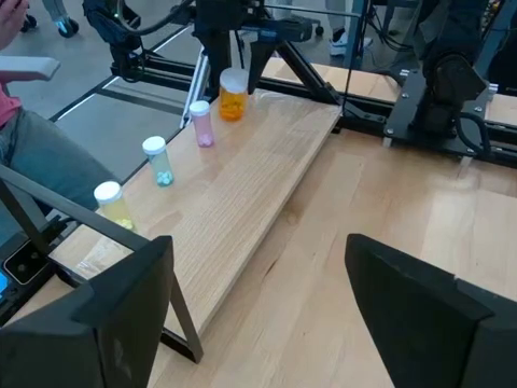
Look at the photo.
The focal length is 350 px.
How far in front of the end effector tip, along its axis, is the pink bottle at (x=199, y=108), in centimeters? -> Close to 36.7 cm.
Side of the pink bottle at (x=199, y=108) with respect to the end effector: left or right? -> For the pink bottle at (x=199, y=108), it's left.
